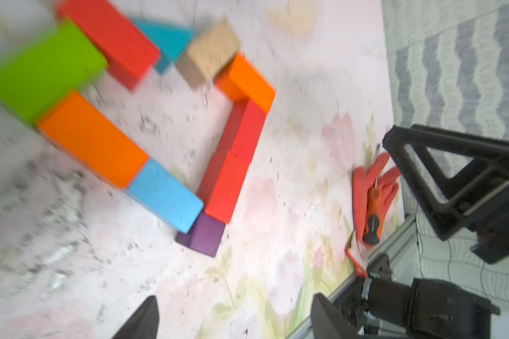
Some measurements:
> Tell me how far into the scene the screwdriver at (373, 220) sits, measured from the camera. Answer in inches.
Around 16.0 in.
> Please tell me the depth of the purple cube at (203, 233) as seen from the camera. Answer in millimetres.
It's about 198 mm away.
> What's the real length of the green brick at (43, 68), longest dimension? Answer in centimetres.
Looks like 6.3 cm.
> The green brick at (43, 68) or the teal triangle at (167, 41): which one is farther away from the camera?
Farther: the teal triangle
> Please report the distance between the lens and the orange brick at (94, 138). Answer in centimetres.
The depth is 15.2 cm.
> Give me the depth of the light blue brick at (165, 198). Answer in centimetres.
About 18.1 cm from the camera.
